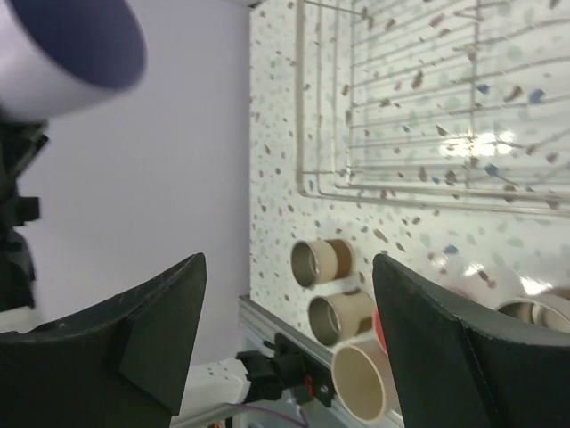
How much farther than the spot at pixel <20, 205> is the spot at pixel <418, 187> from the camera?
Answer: Around 13.2 cm.
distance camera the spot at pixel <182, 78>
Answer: Around 78.8 cm.
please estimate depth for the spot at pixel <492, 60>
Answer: Around 37.9 cm.
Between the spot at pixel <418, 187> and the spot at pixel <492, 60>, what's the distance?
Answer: Around 16.7 cm.
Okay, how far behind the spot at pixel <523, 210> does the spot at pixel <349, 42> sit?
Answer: Around 19.5 cm.
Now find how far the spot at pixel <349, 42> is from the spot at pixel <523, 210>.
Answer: Around 36.8 cm.
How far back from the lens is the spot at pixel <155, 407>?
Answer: Around 9.4 cm.
